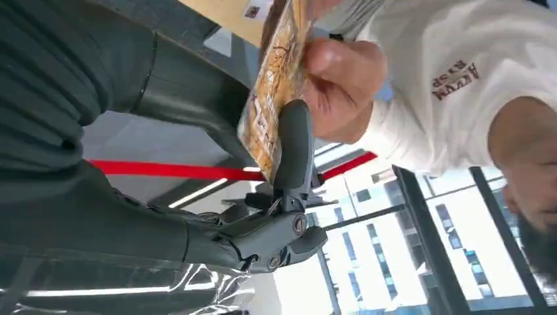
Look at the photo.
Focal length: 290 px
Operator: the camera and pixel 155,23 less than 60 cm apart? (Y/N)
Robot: N
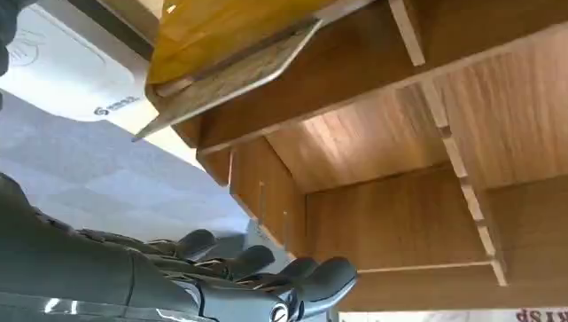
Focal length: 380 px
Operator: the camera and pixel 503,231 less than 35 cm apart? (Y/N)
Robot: Y
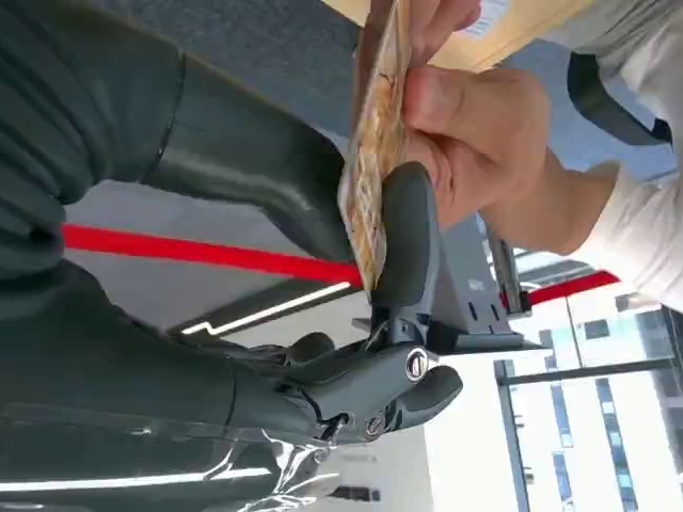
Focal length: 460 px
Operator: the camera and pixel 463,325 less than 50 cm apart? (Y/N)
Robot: N
